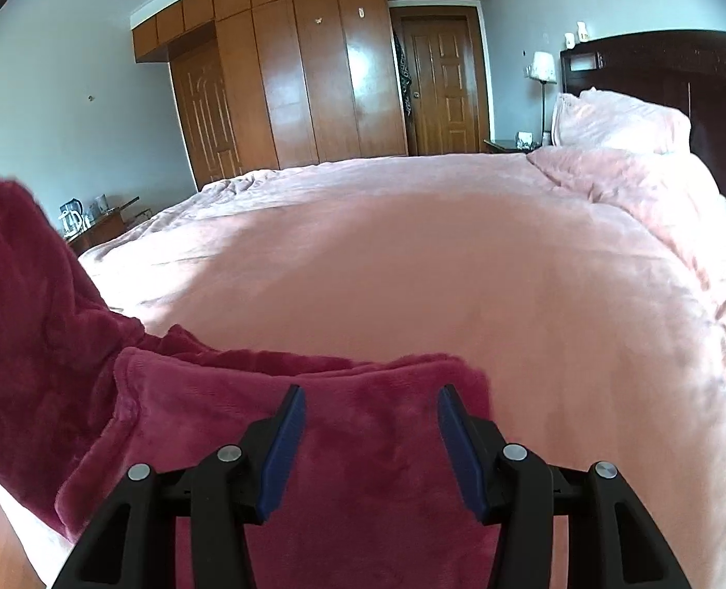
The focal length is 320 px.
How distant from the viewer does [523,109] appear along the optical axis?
1.92 meters

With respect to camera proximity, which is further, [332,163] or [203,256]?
[332,163]

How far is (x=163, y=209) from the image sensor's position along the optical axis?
118.49 inches

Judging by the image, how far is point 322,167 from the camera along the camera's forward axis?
54.79 inches

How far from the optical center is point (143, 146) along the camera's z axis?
2.57 metres

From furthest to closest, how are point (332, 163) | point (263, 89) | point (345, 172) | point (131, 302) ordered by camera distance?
1. point (263, 89)
2. point (332, 163)
3. point (345, 172)
4. point (131, 302)

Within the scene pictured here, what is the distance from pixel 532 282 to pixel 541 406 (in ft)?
0.52

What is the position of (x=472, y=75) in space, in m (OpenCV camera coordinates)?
(1.149, -2.371, 2.695)

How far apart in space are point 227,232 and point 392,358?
0.47 metres

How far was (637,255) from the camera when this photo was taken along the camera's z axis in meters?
0.34

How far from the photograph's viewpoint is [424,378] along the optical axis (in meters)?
0.18

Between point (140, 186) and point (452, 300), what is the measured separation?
139.56 inches

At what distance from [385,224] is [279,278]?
184 millimetres

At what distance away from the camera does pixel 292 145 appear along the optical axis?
264.3 cm

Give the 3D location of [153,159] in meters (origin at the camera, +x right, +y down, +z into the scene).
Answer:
(-2.314, -1.530, 2.756)

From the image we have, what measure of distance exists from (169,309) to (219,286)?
0.263 feet

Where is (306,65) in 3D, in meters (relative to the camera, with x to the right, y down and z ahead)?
(-0.484, -1.970, 2.198)

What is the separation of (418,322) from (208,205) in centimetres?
112.6

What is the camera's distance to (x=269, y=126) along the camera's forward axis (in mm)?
2545

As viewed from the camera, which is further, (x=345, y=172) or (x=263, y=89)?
(x=263, y=89)

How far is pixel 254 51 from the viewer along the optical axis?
2.12m

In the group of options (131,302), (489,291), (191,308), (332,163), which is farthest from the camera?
(332,163)
